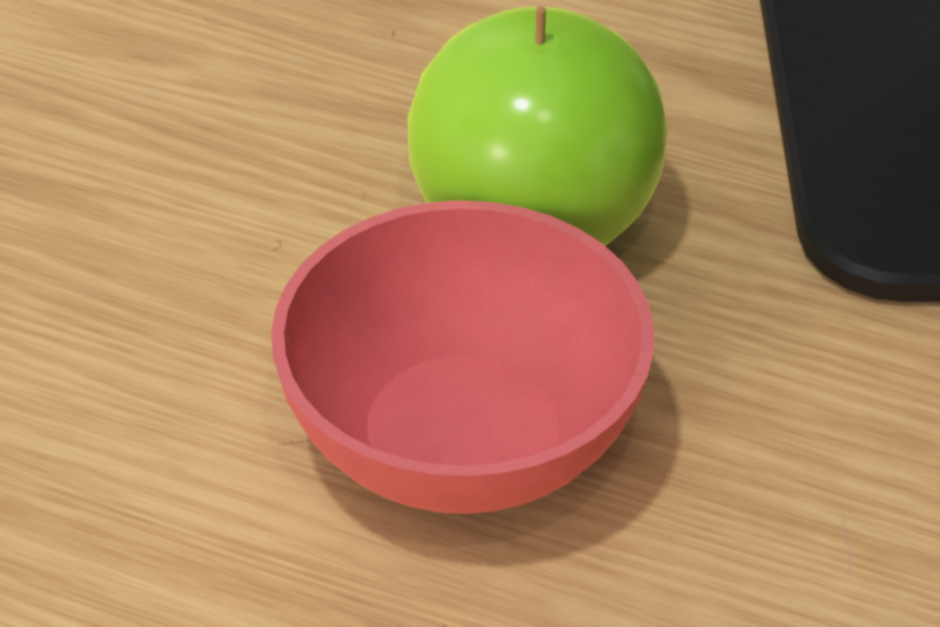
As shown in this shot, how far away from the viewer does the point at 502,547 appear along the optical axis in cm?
56.2

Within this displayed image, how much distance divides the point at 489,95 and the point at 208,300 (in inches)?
3.66

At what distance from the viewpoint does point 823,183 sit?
0.636 metres

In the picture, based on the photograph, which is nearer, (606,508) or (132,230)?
(606,508)

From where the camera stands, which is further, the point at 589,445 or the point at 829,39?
the point at 829,39

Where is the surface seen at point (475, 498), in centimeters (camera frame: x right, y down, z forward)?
(0.1, 4.1, 53.7)

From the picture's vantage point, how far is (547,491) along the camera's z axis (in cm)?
54.7

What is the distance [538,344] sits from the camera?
0.595 meters

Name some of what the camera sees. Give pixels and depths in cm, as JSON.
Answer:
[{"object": "bowl", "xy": [462, 353], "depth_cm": 60.0}]

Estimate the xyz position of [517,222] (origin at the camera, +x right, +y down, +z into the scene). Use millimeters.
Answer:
(12, -22, 589)

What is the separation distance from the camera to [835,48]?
676 millimetres

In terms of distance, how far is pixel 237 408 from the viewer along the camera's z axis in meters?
0.592

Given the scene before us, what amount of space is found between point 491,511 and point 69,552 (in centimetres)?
10.0

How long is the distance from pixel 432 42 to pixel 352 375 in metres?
0.142

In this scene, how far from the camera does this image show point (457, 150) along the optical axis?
1.943ft

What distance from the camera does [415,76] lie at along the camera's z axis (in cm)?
68.2

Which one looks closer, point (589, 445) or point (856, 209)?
point (589, 445)

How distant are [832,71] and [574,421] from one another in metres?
0.151
